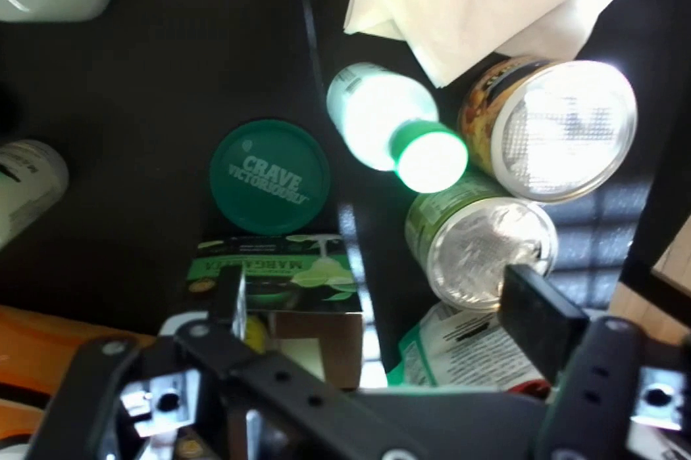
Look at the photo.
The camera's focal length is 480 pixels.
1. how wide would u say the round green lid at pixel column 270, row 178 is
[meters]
0.088 meters
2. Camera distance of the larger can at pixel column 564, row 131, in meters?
0.289 meters
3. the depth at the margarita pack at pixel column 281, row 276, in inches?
12.1 inches
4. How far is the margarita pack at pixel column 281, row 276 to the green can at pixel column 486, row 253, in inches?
5.4 inches
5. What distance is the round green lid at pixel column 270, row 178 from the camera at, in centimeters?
35.1 centimeters
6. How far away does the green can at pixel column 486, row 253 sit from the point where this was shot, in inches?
12.7 inches
